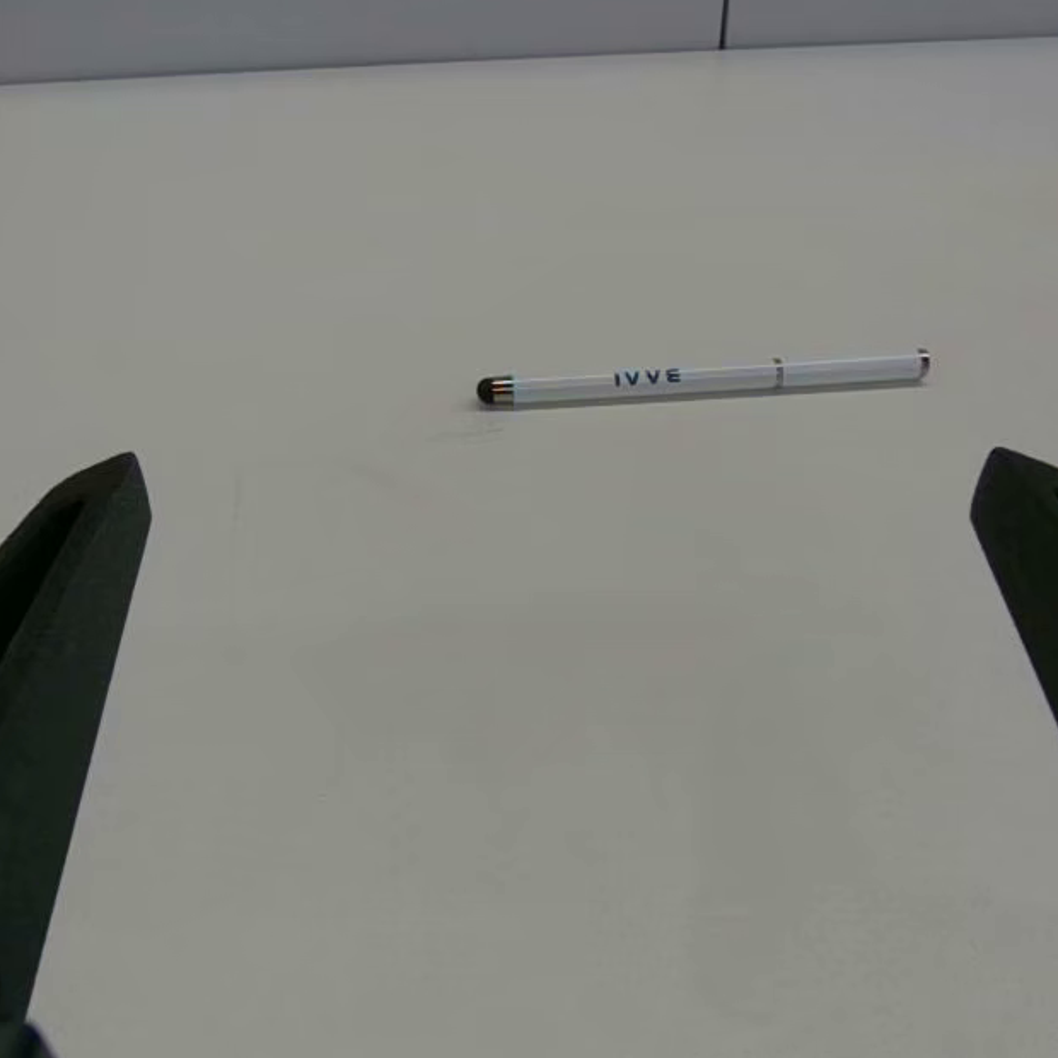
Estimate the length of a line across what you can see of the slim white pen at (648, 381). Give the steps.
Actual size: about 14.1 cm
Edges: (478, 392), (929, 365)
Size in the image = sqrt((929 - 478)^2 + (392 - 365)^2) = 452 px
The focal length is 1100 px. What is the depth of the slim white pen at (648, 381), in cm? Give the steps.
Distance = focal length * actual size / size in the image = 1100 * 14.1 / 452 = 34.3 cm
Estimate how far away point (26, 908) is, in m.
0.084
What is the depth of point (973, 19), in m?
0.592
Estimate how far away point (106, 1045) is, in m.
0.197
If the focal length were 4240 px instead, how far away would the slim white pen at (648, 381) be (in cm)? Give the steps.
Distance = focal length * actual size / size in the image = 4240 * 14.1 / 452 = 132.3 cm
